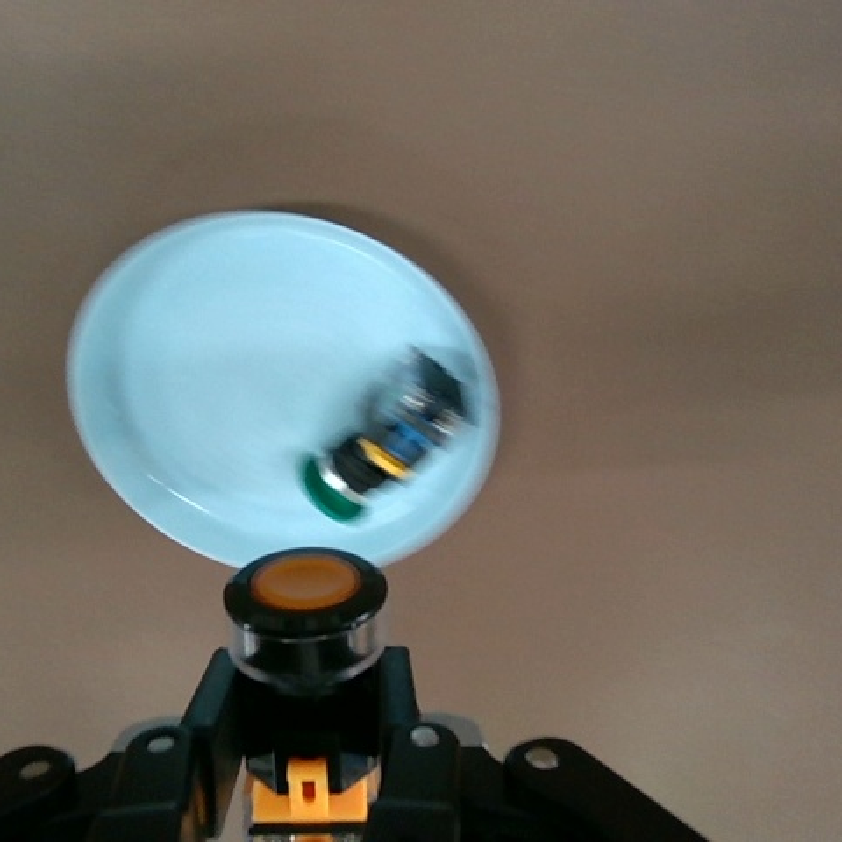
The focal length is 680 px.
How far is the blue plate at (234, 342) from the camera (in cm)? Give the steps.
True span ≈ 18.7 cm
Edge pixels: (69, 390), (495, 385)
Span in pixels = sqrt((495 - 69)^2 + (390 - 385)^2) = 426 px
Distance = focal length * true span / span in pixels = 680 * 18.7 / 426 = 29.8 cm
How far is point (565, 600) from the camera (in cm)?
37.5
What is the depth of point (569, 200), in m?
0.261
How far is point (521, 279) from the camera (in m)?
0.279
